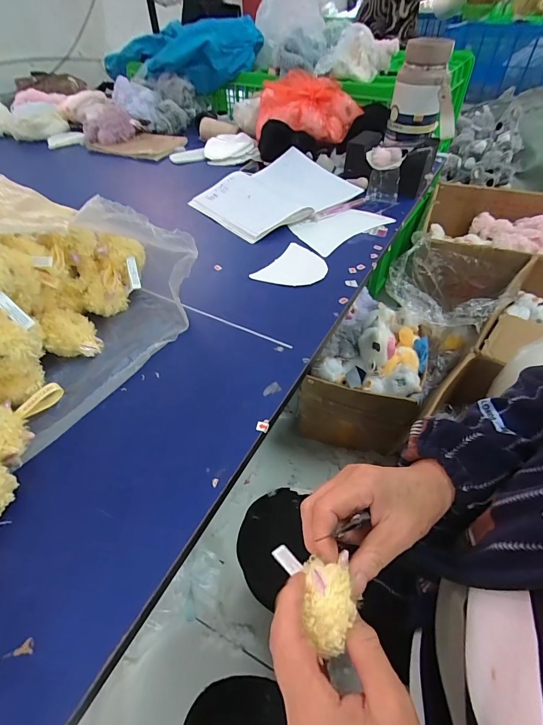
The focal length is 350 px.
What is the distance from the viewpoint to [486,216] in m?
1.336

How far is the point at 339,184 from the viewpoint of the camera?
680 mm

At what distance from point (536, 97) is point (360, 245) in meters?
1.991

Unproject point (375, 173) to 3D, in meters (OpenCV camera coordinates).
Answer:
(0.200, -0.364, 0.664)

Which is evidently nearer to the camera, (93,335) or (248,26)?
(93,335)

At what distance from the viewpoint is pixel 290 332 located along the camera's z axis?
411mm

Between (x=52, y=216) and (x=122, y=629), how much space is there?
1.157 feet

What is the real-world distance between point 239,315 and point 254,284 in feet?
0.217

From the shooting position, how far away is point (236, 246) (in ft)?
1.795

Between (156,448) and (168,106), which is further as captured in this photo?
(168,106)

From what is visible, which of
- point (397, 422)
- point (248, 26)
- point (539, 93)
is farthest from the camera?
point (539, 93)

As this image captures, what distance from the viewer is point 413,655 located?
1.032ft

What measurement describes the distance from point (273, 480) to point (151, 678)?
1.358 ft

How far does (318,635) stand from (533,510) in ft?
0.506

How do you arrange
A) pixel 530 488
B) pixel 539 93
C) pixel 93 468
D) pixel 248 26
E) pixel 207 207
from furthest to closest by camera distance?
pixel 539 93 > pixel 248 26 > pixel 207 207 > pixel 93 468 > pixel 530 488

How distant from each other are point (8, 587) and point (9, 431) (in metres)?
0.120

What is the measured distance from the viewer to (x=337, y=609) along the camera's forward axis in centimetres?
21.4

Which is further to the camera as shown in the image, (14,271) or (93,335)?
(93,335)

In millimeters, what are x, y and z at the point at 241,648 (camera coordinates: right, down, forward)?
(-56, 527, 636)

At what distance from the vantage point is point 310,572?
228mm

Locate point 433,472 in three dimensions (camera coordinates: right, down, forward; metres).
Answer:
(0.130, 0.088, 0.276)

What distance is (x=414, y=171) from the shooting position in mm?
649

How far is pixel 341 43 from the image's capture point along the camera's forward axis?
85.2 cm
